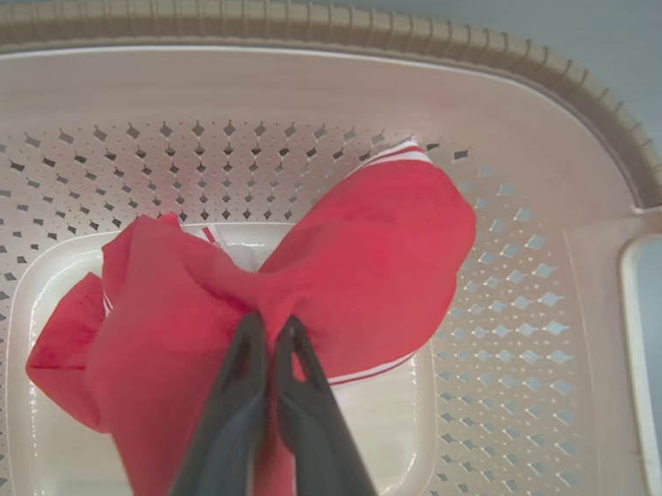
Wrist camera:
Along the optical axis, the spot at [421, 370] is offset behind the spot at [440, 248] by 90 mm.
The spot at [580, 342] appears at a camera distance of 154 mm.
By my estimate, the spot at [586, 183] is 140 mm from the camera.
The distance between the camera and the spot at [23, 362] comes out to 183 mm.
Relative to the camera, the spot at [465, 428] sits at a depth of 202 mm.
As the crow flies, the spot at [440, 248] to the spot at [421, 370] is 110 mm.
